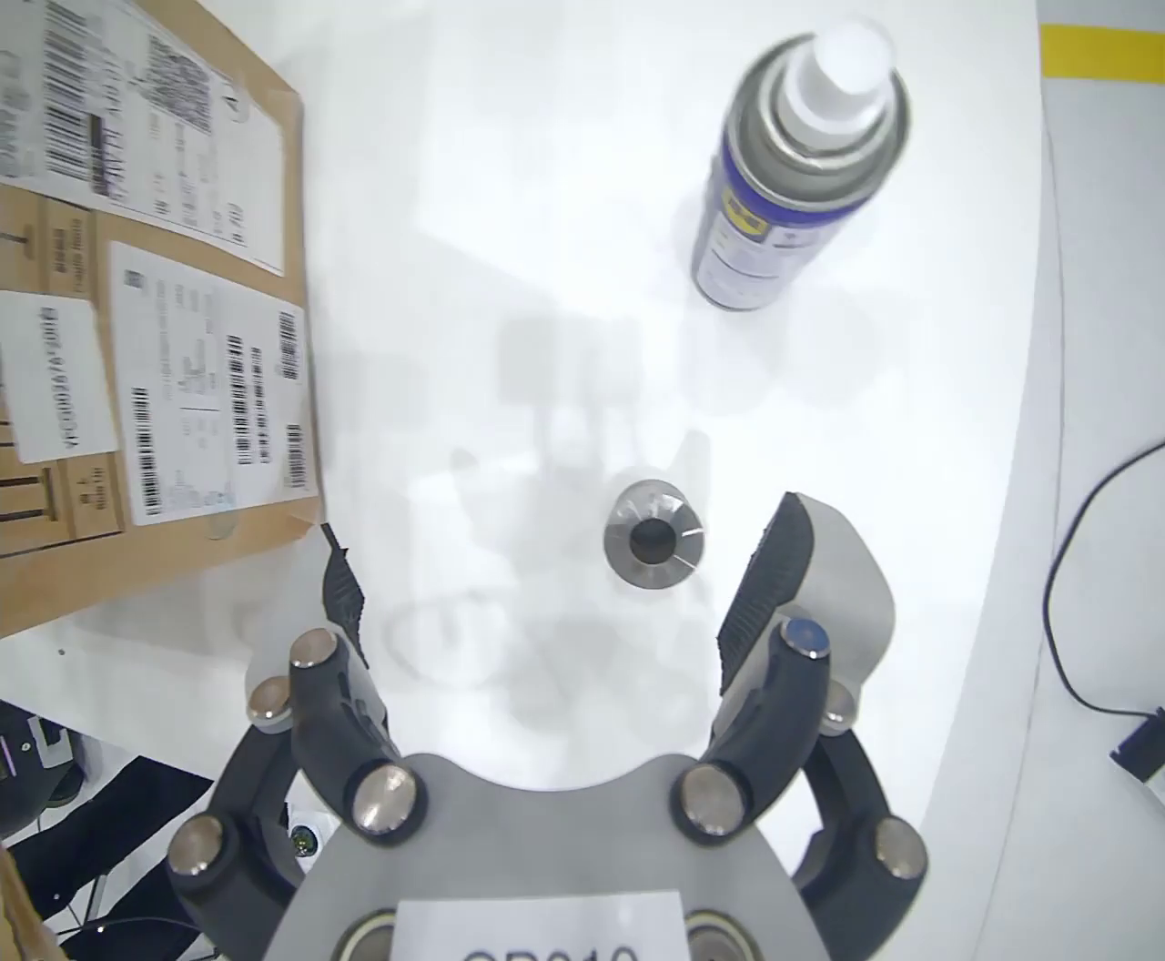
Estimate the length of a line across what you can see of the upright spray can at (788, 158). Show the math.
Real size: about 4.1 cm
Endpoints: (730, 103), (849, 216)
Size in the image = sqrt((849 - 730)^2 + (216 - 103)^2) = 164 px
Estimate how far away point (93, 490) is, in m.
0.14
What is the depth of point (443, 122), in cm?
21.0
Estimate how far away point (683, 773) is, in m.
0.06
